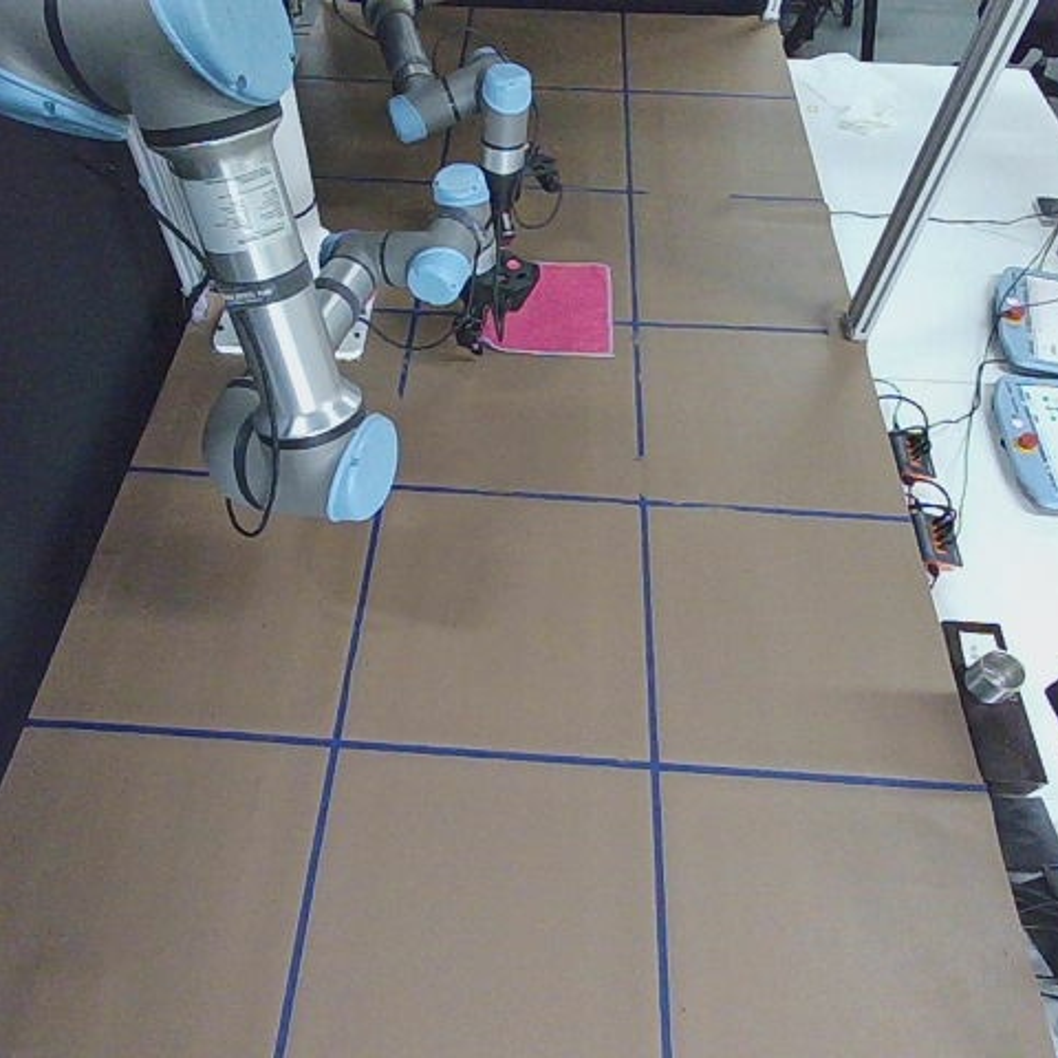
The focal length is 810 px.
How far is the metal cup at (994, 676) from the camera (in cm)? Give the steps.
Actual span ≈ 7.6 cm
Edges: (964, 676), (1023, 676)
Span in the image = 1023 − 964 = 59 px
Depth = focal length × actual span / span in the image = 810 × 7.6 / 59 = 104.3 cm
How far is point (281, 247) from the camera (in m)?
0.72
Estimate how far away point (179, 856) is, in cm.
94.8
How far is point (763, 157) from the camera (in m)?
1.78
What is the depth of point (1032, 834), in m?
1.03
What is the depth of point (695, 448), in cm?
130.2
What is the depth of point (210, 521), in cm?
122.0
